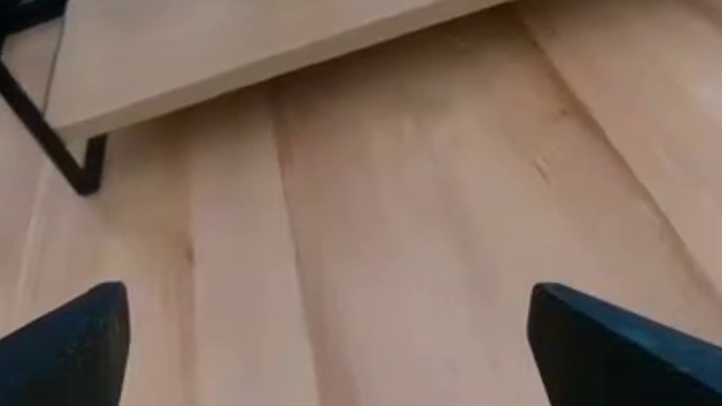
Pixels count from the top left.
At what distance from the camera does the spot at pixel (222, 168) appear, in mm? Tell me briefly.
Maybe 324 mm.
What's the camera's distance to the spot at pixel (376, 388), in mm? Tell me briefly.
It's roughly 232 mm from the lens.
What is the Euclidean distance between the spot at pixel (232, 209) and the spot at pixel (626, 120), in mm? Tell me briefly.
Roughly 176 mm.
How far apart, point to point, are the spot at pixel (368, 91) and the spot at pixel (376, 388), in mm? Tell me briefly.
Somewhere around 162 mm.
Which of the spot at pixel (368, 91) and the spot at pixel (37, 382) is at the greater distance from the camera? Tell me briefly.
The farther one is the spot at pixel (368, 91).
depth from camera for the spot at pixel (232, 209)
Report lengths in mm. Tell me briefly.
305 mm, roughly.
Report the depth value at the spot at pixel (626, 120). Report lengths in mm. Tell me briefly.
291 mm, roughly.
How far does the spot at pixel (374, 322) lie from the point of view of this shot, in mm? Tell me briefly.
It's 250 mm away.
